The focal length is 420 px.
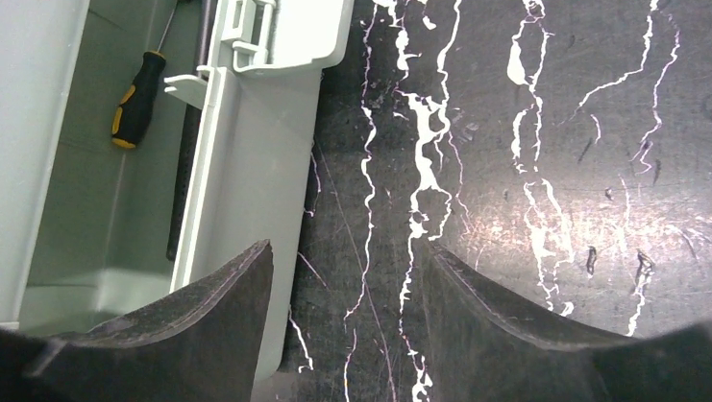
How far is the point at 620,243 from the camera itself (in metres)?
0.200

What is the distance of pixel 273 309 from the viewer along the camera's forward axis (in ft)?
0.787

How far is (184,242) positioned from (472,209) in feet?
0.489

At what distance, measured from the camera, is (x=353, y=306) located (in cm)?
25.0

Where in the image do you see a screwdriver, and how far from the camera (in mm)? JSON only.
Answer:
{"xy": [136, 97], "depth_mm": 305}

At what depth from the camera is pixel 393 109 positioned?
264 millimetres

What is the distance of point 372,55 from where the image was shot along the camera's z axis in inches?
10.94

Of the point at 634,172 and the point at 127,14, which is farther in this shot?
the point at 127,14

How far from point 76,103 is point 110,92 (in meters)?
0.026

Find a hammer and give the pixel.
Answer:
(205, 35)

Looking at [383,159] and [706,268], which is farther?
[383,159]

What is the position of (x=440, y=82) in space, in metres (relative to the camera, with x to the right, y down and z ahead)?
(0.051, -0.072, 0.254)

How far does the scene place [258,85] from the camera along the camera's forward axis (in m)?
0.204

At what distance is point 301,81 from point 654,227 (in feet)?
0.642

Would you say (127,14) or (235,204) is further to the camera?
(127,14)

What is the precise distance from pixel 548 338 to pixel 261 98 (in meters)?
0.177

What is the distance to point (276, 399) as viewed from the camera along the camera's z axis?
0.259 meters

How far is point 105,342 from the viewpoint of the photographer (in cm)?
6.0

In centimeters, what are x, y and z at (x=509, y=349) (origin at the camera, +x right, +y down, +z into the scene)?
(2.4, 2.4, 6.7)
